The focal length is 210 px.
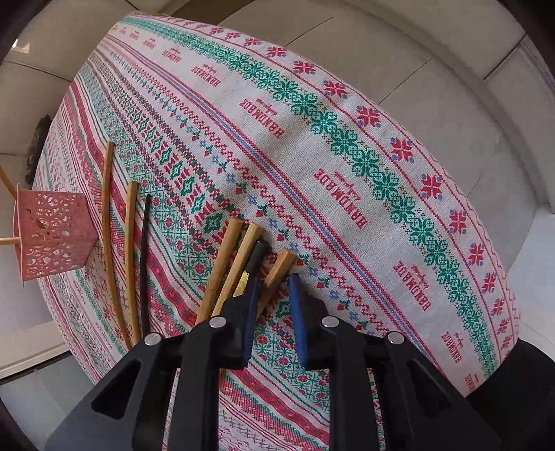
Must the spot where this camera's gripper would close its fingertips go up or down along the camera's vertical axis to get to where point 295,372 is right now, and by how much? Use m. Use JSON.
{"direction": "down", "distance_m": 0.061}

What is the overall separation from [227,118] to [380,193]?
0.104 m

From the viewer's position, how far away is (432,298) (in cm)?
9.7

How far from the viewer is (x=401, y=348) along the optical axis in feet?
0.192

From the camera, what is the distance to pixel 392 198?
0.103 m

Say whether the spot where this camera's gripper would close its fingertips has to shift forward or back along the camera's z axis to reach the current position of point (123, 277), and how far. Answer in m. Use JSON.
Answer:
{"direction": "forward", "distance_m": 0.032}

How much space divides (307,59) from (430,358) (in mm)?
221

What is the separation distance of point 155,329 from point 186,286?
66 millimetres

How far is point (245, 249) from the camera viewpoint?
122mm

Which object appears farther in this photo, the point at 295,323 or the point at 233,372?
the point at 233,372

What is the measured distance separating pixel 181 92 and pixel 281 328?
0.191 m

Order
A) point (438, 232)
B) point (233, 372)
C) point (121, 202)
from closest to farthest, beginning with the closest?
point (438, 232)
point (233, 372)
point (121, 202)

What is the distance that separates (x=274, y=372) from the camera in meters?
0.127

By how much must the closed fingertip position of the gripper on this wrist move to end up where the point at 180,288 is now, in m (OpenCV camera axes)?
(-0.068, 0.006, 0.011)

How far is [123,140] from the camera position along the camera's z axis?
0.511ft

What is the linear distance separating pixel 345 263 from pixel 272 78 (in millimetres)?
124

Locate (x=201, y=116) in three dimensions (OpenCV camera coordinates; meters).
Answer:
(-0.051, -0.080, 0.130)

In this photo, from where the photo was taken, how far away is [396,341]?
62 mm

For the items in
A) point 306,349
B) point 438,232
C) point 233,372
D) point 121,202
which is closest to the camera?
point 306,349

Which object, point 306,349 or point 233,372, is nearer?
point 306,349

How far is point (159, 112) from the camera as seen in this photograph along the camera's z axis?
0.142 meters

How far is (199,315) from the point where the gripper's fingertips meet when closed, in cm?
5.7

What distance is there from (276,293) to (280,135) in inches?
3.65

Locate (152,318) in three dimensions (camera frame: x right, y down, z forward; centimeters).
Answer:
(-10.6, 7.8, 15.3)

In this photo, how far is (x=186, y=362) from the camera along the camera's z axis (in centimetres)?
5.6

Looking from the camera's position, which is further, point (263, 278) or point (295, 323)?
point (263, 278)

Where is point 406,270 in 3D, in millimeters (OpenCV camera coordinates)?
(75, 23, 102)
